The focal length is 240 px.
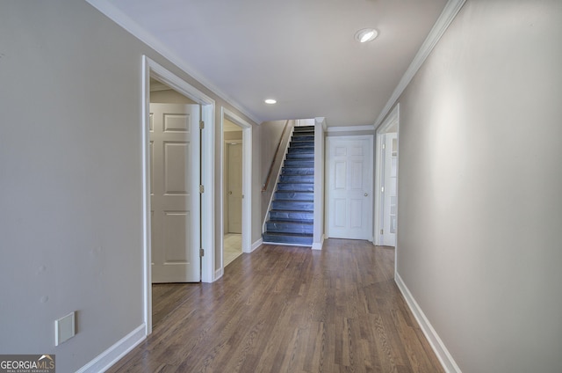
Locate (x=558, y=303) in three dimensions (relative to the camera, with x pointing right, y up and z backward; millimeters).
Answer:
(871, -364, -747)

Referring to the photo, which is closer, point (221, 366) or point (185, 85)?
point (221, 366)

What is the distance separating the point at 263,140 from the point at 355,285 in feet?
10.1

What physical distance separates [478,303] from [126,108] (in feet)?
7.75

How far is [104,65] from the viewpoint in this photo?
58.0 inches

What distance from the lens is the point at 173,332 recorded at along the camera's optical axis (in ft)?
6.14

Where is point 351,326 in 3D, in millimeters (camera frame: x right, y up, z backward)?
(578, -1145, -1949)

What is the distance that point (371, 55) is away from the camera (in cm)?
199

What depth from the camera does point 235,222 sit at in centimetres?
563

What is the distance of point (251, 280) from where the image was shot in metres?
2.89

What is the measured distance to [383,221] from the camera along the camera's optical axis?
14.3 ft

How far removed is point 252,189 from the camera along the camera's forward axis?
402 centimetres

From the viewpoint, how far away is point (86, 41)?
4.48 feet

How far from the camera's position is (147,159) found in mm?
1820

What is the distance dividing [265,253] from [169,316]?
199 centimetres

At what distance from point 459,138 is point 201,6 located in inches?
68.7

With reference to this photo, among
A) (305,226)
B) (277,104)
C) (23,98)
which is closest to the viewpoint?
(23,98)

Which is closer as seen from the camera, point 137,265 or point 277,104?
point 137,265

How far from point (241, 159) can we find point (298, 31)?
13.0ft

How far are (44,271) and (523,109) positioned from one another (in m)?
2.23

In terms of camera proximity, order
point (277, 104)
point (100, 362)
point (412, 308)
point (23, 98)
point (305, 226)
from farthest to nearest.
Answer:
point (305, 226), point (277, 104), point (412, 308), point (100, 362), point (23, 98)

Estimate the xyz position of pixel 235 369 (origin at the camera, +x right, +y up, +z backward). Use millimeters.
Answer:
(-286, -1154, -1511)

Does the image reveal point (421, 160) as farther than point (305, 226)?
No
